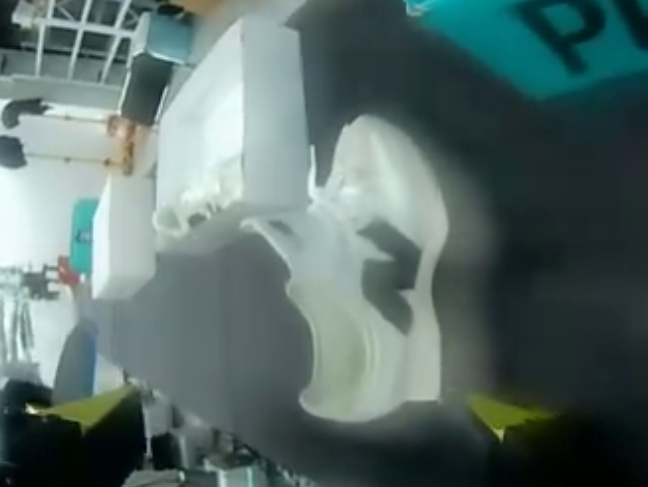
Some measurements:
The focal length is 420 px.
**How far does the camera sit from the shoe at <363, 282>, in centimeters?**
33.5cm or so.

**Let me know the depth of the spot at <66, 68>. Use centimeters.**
It's 393.3cm away.

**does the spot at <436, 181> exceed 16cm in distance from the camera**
Yes

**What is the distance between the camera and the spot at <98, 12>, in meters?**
Looks like 3.243m.

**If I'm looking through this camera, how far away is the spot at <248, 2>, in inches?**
Depth: 96.4in.

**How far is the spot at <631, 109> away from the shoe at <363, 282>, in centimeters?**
It's about 25.3cm.

